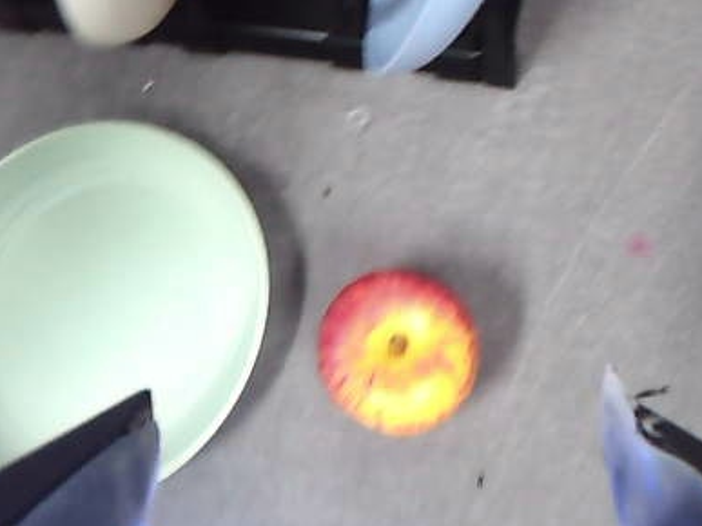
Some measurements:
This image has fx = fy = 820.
Query: Which way should the end effector shift to line up with the green plate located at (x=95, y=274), left or right?
Result: Left
Query: Report the distance the green plate lies ahead of the fingertips along the gripper's heading. In m, please. No need to be exact.
Result: ~0.30 metres
Query: Current distance from fingertips to the apple, in m? No need to be exact.
Result: ~0.21 metres
